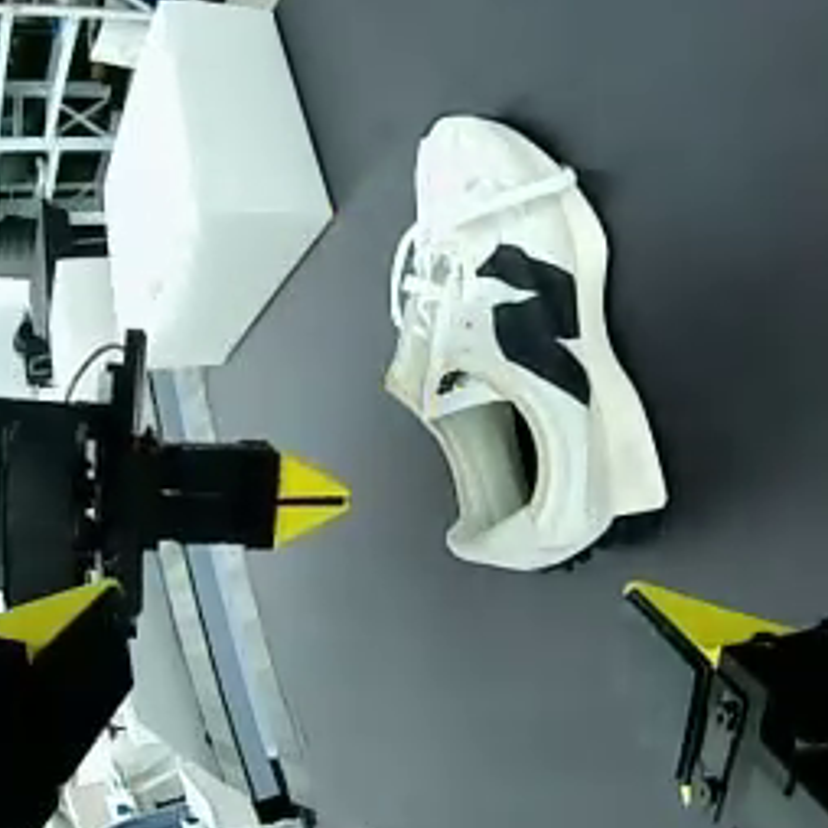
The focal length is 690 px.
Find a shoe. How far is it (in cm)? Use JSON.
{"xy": [513, 360], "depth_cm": 34.9}
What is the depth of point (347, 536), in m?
0.683
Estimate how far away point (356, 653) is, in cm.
68.8
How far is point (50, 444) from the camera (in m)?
0.224
